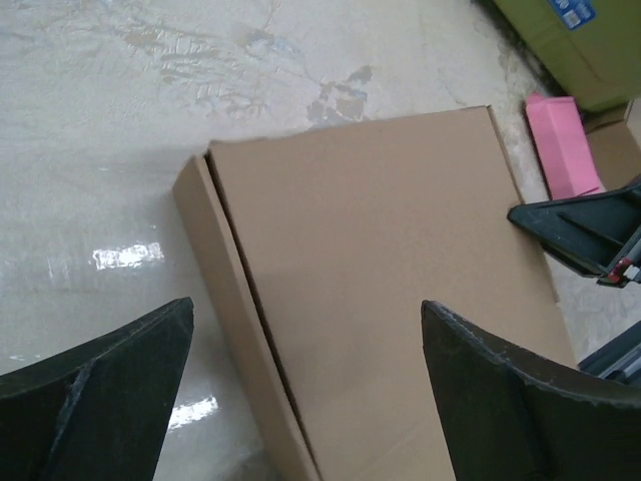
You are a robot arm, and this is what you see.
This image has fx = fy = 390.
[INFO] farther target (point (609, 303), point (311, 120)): point (609, 303)
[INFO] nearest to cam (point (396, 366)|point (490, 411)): point (490, 411)
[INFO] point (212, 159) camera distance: 189 mm
